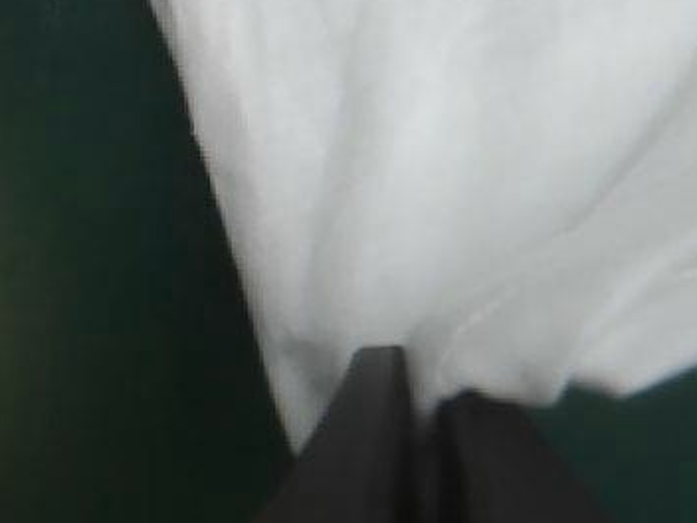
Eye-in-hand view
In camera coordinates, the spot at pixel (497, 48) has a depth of 6.1 inches.
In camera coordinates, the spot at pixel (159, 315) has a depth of 6.5 inches.
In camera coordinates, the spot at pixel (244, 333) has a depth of 6.5 inches.
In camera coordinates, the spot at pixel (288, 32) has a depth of 5.9 inches.
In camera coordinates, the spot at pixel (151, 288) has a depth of 6.4 inches.
